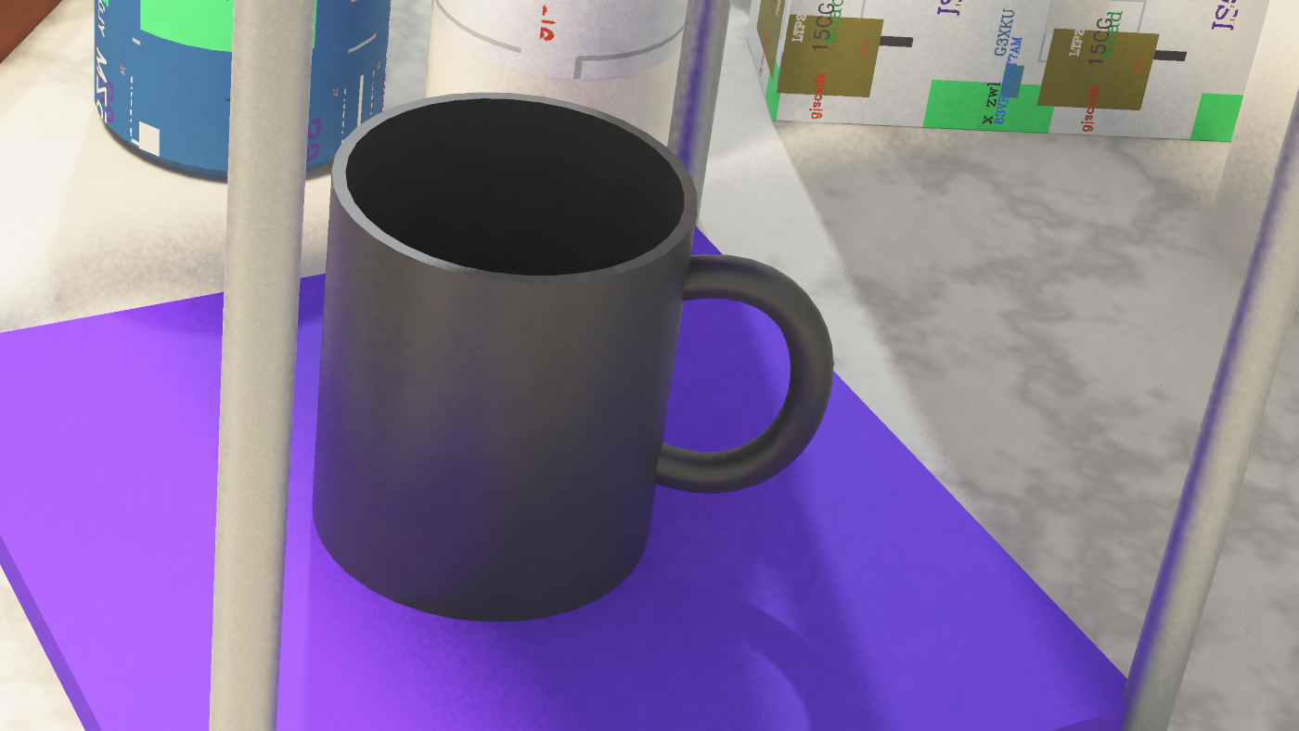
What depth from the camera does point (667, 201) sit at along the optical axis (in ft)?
2.015

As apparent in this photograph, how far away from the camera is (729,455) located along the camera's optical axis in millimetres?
630

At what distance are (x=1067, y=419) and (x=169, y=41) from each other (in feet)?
0.885

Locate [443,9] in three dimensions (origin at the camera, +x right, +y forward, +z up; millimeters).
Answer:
(-60, 779, 103)

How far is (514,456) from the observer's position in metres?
0.588

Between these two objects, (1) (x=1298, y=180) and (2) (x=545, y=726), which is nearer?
(1) (x=1298, y=180)

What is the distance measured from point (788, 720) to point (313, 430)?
14.7cm

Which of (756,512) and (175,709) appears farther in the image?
(756,512)

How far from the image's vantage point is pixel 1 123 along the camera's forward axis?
0.788 metres

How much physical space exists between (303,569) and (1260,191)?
1.050 feet

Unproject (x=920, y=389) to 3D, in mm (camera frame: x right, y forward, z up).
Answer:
(74, 731, -6)

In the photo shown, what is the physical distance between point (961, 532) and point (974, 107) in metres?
0.224

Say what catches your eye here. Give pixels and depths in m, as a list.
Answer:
- mug (517, 379): 0.576 m

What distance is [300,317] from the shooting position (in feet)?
2.319

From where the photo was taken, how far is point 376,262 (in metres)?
0.573

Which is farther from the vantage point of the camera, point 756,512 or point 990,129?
point 990,129

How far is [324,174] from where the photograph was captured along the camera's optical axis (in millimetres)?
786

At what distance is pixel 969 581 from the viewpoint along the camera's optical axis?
2.127 ft
